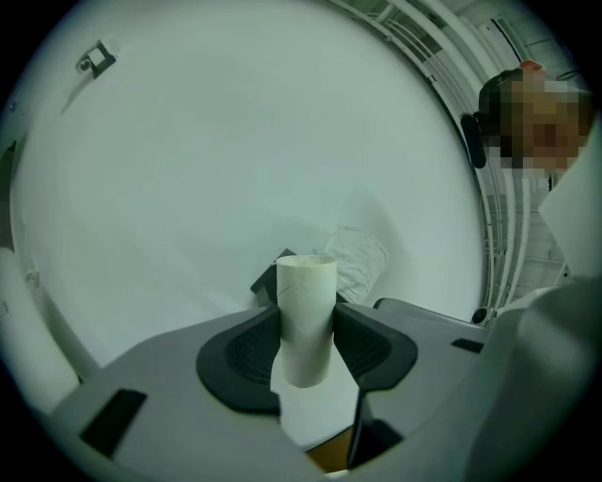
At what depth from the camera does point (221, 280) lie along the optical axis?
21.6 cm

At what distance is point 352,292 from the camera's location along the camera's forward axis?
184mm

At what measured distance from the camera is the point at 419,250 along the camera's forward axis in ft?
1.26

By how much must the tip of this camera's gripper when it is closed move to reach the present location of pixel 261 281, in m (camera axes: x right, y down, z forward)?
(-0.077, 0.020, 0.123)

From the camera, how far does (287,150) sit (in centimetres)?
23.8

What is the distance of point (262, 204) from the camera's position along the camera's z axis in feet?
0.76

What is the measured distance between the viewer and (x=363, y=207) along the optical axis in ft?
0.97

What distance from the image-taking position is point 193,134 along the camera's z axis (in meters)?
0.18

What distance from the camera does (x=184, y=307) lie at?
0.642ft

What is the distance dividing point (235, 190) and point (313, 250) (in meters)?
0.17

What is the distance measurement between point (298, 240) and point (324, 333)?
0.18 meters

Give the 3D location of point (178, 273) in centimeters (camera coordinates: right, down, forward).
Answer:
(-20.9, 5.8, 19.2)

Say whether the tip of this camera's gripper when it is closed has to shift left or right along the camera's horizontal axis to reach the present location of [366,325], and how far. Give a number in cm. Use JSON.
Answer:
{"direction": "right", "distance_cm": 2.3}

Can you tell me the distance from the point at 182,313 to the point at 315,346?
25.6 centimetres

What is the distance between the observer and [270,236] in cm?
23.8

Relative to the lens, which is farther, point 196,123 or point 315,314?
point 196,123

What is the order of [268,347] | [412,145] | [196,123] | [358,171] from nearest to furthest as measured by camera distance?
[268,347]
[196,123]
[358,171]
[412,145]

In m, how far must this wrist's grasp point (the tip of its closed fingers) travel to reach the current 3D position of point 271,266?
0.14

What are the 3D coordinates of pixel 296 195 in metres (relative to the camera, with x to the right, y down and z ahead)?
(-0.009, -0.079, 0.249)

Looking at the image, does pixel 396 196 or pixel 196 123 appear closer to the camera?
pixel 196 123

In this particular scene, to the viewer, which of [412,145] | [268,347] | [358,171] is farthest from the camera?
[412,145]

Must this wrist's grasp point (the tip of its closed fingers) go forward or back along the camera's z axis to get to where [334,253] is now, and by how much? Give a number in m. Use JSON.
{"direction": "forward", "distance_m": 0.098}

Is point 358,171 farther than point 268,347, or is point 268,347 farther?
point 358,171

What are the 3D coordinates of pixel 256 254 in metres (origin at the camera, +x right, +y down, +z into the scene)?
(-0.077, 0.026, 0.233)

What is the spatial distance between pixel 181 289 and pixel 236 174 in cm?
22.0

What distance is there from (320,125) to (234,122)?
17.3cm

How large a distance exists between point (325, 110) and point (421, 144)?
433mm
